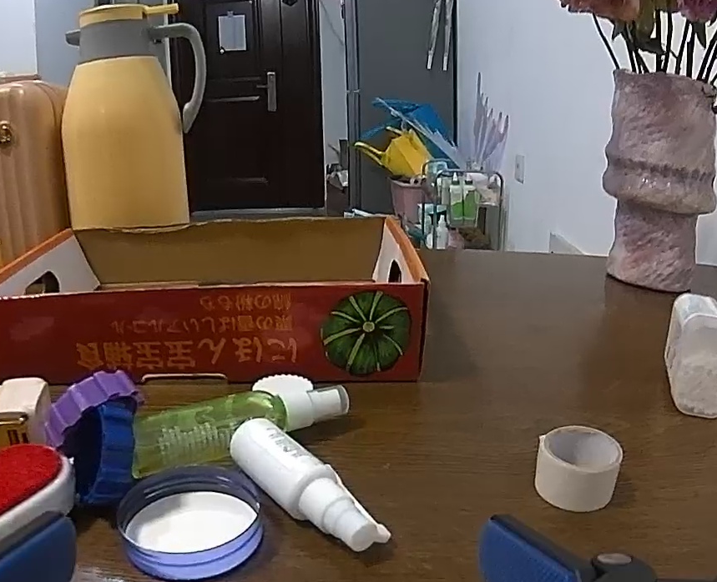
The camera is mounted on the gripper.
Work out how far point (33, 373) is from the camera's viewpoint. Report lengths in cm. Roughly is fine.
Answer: 40 cm
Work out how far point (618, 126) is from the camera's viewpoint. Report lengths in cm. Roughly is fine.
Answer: 64 cm
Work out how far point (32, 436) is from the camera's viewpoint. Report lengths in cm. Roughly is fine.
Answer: 30 cm
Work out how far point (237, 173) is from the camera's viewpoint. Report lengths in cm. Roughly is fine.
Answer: 488 cm
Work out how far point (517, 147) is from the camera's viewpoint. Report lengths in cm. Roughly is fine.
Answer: 203 cm
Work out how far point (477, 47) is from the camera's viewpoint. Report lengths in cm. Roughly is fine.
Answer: 253 cm
